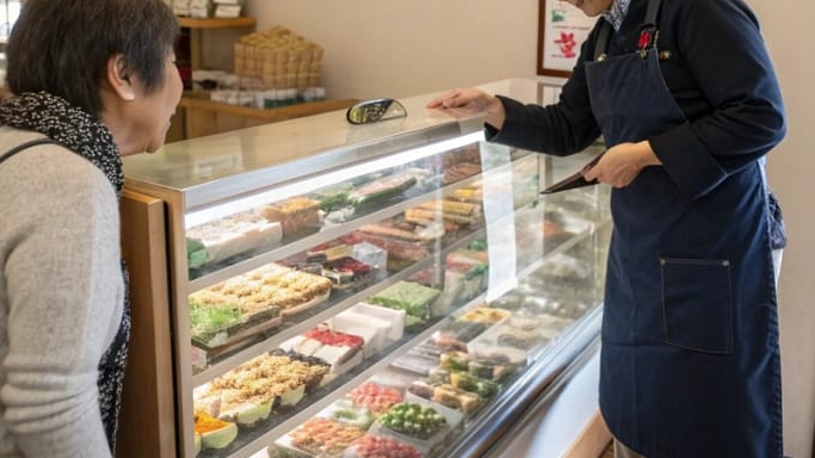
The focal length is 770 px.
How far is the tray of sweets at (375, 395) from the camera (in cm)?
239.8
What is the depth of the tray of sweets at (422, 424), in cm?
225.2
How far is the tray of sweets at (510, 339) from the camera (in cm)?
271.9
